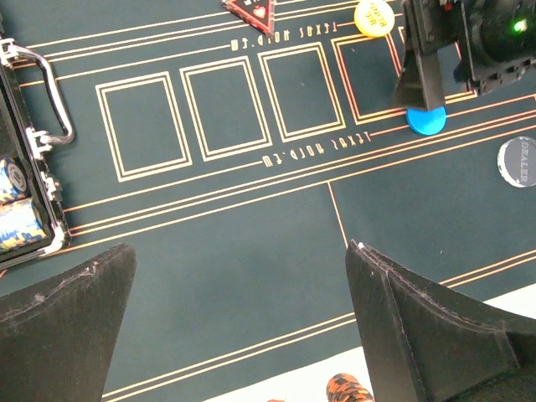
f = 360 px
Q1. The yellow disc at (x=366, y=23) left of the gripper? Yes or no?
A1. No

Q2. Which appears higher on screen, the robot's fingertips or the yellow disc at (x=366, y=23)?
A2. The yellow disc at (x=366, y=23)

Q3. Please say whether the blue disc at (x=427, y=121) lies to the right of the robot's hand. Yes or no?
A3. Yes

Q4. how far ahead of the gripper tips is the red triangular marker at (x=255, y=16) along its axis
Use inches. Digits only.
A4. 14

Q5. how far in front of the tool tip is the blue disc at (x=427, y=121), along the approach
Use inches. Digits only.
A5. 11

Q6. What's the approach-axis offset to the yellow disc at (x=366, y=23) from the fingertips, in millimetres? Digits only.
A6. 369

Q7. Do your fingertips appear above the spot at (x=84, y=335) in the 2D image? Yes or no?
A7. Yes

